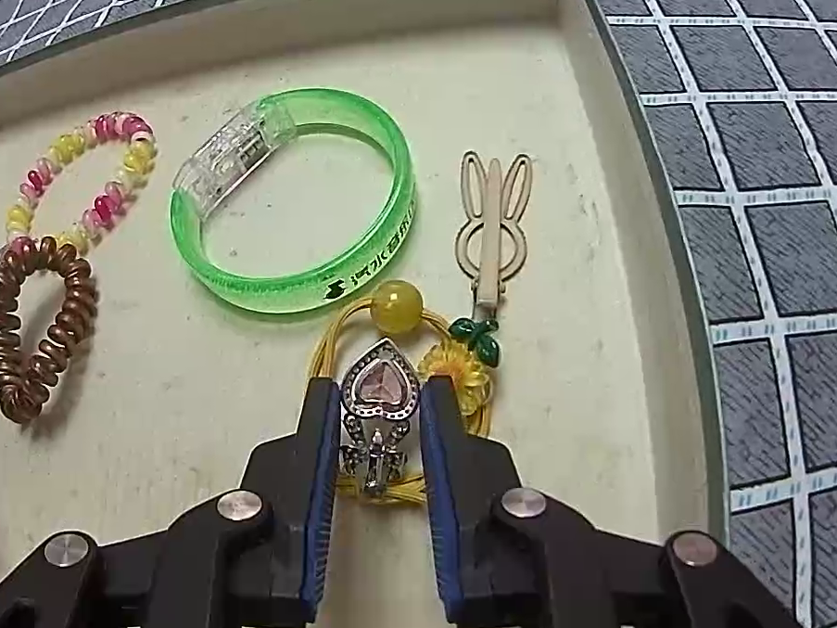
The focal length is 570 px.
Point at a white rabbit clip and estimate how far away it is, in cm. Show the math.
Location: (495, 199)
Opposite edges: (457, 233), (525, 237)
Span in the image = sqrt((525 - 457)**2 + (237 - 233)**2) = 68 px
True span ~ 1.9 cm
Depth = focal length * true span / span in the image = 570 * 1.9 / 68 = 15.9 cm
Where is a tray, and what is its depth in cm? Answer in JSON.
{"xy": [485, 48], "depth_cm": 19.5}
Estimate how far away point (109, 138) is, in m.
0.21
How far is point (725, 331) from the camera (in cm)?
12.8
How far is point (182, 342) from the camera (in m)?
0.16
